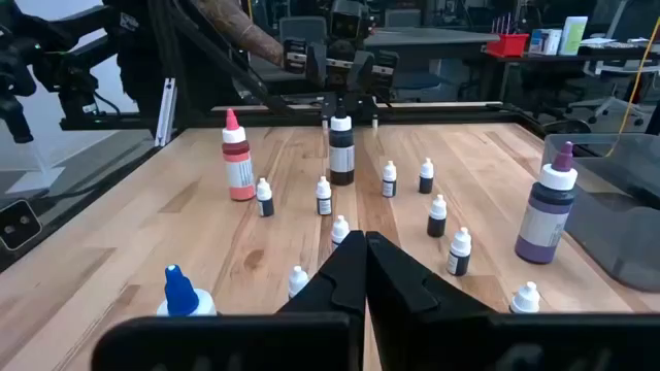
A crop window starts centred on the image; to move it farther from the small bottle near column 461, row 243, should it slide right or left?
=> left
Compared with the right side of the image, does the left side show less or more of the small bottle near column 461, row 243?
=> less
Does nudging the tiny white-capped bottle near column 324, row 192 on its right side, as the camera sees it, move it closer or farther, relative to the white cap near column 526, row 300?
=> farther
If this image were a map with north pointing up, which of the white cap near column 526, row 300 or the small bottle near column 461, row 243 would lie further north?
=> the small bottle
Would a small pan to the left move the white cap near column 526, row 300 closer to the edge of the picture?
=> yes
